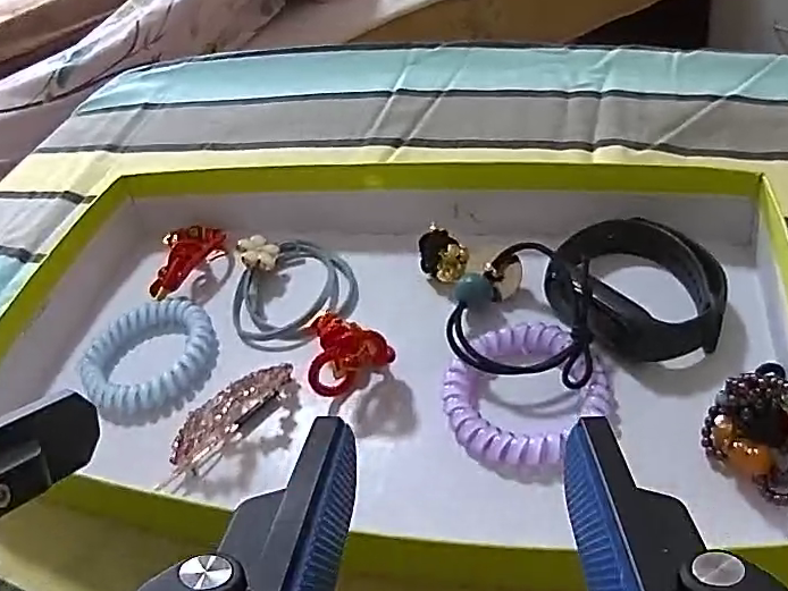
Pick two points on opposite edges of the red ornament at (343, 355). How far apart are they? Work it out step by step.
True size ≈ 2.4 cm
Edges: (318, 317), (358, 378)
Size in the image = √((358 − 318)² + (378 − 317)²) = 73 px
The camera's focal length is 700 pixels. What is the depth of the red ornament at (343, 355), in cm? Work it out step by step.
Depth = focal length × true size / size in the image = 700 × 2.4 / 73 = 23.0 cm
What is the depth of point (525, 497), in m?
0.191
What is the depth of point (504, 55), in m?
0.408
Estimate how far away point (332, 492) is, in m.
0.101
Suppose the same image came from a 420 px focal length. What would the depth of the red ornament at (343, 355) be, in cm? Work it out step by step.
Depth = focal length × true size / size in the image = 420 × 2.4 / 73 = 13.8 cm
